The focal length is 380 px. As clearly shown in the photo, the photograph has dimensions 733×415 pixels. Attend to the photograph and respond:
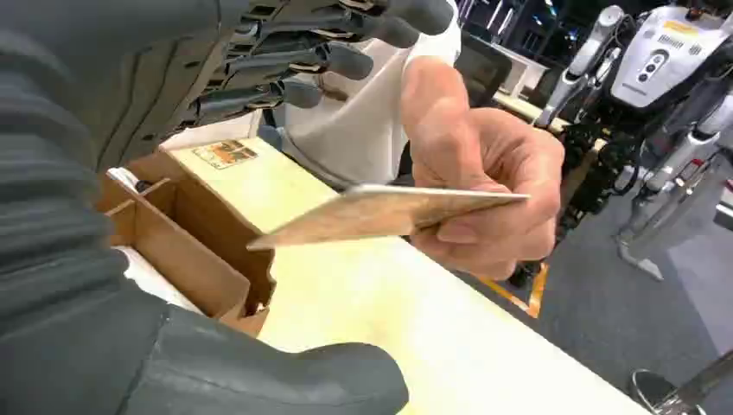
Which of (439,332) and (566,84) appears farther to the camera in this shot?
(566,84)

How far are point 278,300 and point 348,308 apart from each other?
2.91 inches

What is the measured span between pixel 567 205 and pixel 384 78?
5.757 ft

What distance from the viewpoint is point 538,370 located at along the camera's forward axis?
0.432 m

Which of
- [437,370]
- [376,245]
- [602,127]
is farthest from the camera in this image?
[602,127]

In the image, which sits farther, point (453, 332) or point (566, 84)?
point (566, 84)

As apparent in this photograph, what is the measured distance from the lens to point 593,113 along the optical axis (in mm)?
1833

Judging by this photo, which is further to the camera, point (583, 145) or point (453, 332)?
point (583, 145)

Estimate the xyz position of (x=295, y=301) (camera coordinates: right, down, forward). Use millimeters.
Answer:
(-70, 91, 372)

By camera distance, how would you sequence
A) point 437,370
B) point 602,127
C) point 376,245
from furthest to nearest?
point 602,127 > point 376,245 > point 437,370

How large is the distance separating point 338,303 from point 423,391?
0.118 m

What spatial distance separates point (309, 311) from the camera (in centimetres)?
36.8

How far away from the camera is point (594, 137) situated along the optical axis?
1.823 m

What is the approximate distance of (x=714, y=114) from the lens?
4.979 feet

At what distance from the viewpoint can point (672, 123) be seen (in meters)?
1.672

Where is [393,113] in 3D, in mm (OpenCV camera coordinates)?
(55, -189, 737)

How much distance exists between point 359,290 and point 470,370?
144 mm

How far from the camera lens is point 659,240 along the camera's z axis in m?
3.023

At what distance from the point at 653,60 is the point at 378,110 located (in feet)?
4.853

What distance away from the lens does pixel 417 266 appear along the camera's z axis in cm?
50.0

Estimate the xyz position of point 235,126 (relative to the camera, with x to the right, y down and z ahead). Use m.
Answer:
(-0.197, -0.126, 0.566)

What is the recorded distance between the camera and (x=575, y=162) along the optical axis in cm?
193.6

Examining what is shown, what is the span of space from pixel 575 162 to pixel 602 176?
0.487 feet
